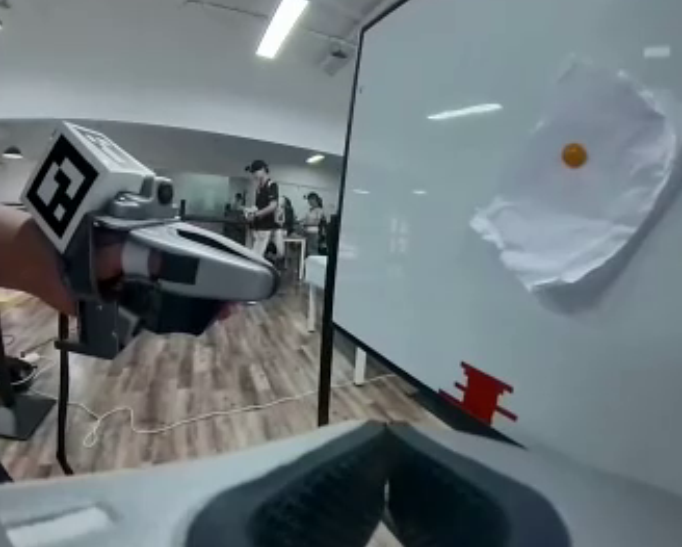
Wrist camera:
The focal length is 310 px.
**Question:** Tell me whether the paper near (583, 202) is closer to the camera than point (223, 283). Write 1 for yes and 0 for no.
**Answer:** 0

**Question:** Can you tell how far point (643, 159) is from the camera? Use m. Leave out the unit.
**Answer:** 0.240

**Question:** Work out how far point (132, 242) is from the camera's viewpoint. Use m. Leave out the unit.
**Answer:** 0.197

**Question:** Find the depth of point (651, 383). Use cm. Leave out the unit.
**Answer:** 24.0

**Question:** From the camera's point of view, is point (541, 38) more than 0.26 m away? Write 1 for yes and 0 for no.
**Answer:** 1

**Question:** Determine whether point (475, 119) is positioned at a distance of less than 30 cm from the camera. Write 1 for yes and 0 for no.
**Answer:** 0

